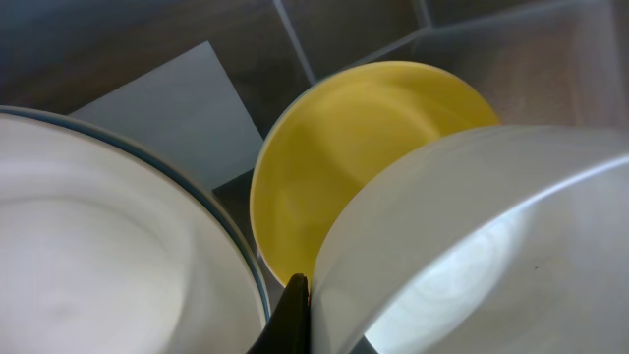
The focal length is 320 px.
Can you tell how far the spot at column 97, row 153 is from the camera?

4.8 inches

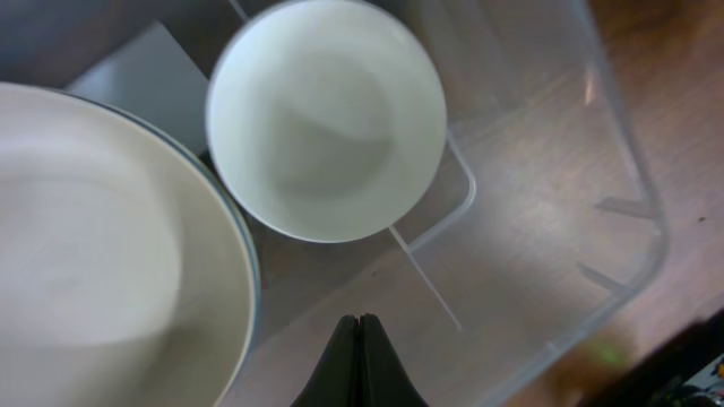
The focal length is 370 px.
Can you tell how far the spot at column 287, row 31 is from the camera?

7.7 inches

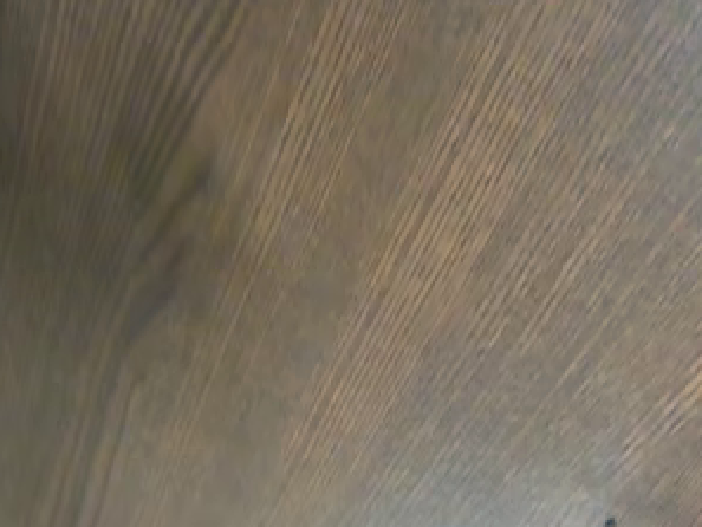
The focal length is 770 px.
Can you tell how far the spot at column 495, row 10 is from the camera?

9.1 inches

